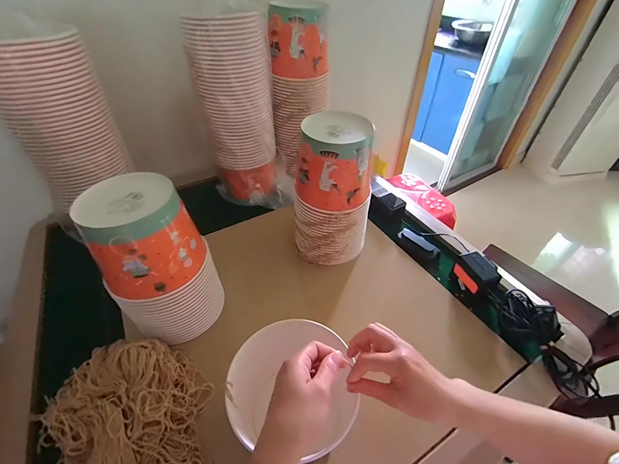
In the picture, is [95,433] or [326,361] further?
[95,433]

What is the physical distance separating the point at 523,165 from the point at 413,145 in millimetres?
837

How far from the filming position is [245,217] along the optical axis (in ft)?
2.979

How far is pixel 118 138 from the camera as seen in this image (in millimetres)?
593

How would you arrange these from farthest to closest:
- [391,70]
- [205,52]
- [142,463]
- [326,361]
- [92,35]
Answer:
1. [391,70]
2. [92,35]
3. [205,52]
4. [142,463]
5. [326,361]

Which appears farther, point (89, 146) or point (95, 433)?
point (89, 146)

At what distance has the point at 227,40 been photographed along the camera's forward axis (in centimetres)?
55.5

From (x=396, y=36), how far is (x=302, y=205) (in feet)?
3.267

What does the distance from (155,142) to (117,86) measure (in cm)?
15.4

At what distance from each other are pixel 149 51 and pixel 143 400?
0.815m

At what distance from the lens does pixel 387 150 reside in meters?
1.512

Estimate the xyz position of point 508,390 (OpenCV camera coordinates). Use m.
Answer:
(0.338, 0.270, 0.497)

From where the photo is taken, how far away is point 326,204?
1.783ft

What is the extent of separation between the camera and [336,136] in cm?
51.2

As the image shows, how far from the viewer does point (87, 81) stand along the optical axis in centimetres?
51.7

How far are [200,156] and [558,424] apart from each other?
93.8 centimetres

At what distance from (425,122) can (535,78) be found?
72.8 centimetres

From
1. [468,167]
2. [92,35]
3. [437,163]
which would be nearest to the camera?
[92,35]

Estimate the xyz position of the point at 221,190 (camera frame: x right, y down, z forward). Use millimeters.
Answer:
(-261, -124, 871)

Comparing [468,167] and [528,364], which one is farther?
[468,167]

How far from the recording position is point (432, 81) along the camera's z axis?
2159 mm

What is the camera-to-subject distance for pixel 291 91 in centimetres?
70.6

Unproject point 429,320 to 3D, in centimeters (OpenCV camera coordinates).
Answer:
(23.9, 17.6, 58.1)
